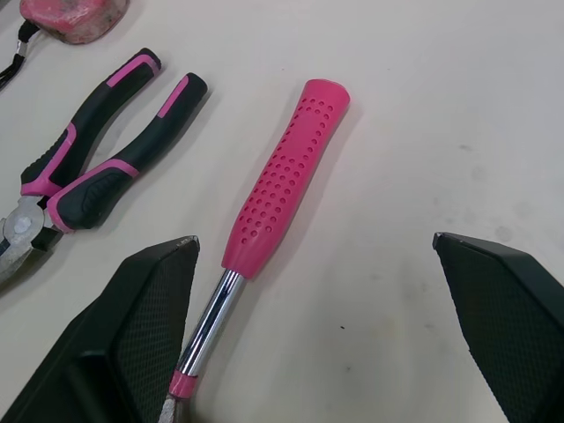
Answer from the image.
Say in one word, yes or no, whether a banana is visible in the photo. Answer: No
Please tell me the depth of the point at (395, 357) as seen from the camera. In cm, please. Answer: 13 centimeters
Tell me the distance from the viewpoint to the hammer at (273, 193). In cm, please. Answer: 15 centimeters
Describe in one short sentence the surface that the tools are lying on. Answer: The tools are on a plain, off-white surface with a few faint marks.
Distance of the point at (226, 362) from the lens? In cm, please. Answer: 14 centimeters
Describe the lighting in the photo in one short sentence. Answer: The scene is evenly lit with soft shadows.
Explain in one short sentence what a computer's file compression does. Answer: It reduces the amount of storage space that a file takes up.
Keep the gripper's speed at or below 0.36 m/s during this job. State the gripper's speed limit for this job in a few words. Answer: 0.36 m/s
